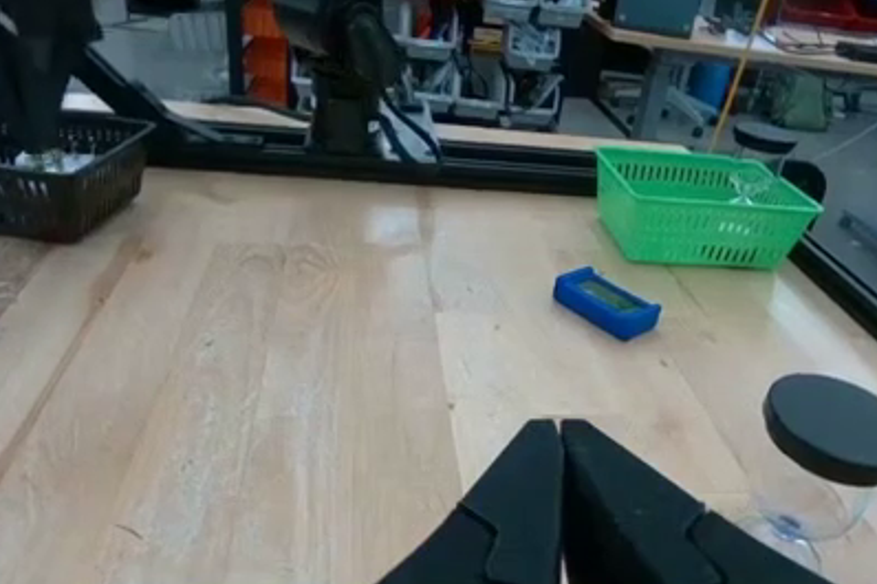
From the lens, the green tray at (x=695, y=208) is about 513 mm away.
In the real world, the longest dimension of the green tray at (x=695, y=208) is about 159 mm.
